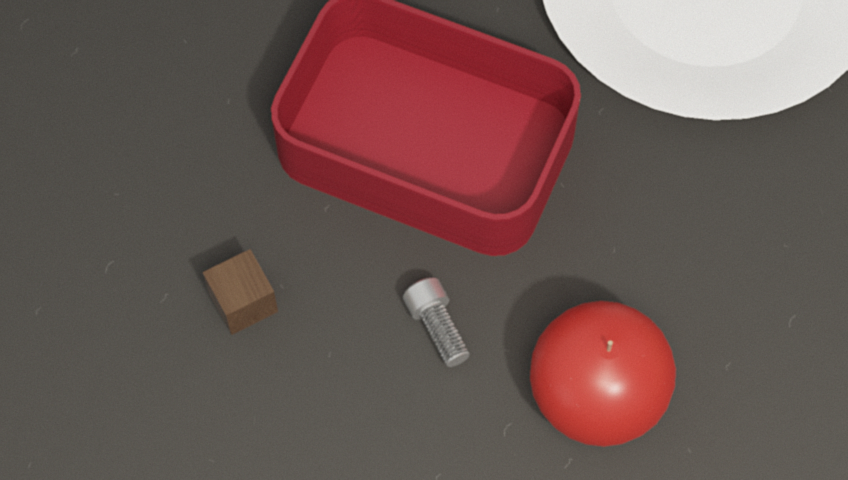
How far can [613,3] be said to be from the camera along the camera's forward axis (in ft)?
3.866

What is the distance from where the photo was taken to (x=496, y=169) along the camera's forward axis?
1.128m

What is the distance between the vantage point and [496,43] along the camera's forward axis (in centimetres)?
110.9

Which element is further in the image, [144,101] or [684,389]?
[144,101]

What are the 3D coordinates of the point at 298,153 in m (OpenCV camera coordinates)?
(-0.077, -0.053, 1.088)

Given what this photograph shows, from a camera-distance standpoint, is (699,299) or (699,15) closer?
(699,299)

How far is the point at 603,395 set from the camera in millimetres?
992

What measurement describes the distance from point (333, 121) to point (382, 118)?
0.104ft

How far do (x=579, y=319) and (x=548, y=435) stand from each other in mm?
85

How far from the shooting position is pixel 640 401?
0.997 meters

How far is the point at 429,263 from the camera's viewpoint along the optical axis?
1104 millimetres

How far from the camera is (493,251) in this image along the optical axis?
43.30 inches

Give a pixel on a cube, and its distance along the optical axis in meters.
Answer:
[240, 291], 1.062 meters

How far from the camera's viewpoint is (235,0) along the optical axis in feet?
3.887

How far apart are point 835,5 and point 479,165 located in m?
0.262

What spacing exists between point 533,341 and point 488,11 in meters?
0.237

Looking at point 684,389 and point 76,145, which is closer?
point 684,389

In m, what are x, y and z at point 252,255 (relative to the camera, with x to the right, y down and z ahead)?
(-0.104, 0.009, 1.071)
